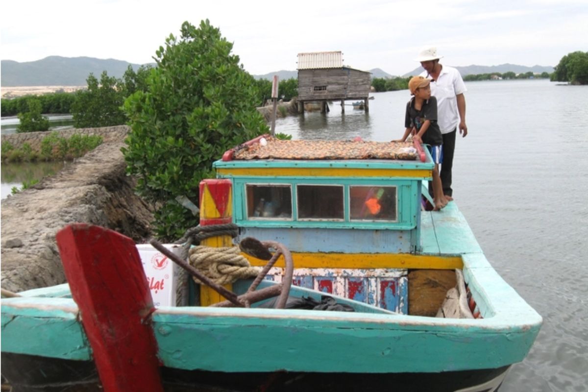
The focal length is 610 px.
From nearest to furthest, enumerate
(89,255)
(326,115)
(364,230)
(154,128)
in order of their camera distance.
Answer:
(89,255) → (364,230) → (154,128) → (326,115)

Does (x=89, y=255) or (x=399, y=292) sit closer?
(x=89, y=255)

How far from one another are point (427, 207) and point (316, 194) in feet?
7.26

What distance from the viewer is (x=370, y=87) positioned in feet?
161

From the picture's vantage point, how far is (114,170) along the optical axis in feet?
37.0

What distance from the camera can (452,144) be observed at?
7277 millimetres

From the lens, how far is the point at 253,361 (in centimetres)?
305

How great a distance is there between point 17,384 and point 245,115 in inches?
218

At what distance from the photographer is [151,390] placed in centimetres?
305

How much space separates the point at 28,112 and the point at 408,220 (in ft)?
98.8

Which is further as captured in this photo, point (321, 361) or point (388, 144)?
point (388, 144)

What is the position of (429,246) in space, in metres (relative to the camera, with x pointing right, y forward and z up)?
(1.21, 5.42, -0.45)

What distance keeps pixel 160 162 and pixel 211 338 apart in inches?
210

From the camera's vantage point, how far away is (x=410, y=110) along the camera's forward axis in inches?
267

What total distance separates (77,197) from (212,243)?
5.80m

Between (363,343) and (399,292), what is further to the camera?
(399,292)

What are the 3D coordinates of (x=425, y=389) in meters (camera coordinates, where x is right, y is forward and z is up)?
(0.71, 3.28, -1.04)

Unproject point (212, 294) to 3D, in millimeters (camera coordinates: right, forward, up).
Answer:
(-536, 4000, -649)

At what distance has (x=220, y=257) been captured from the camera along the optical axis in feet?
12.0

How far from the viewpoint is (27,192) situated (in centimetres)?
967

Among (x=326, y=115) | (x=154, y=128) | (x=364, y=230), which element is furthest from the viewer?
(x=326, y=115)

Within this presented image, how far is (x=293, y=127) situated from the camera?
40062 mm

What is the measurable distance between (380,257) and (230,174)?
151 cm
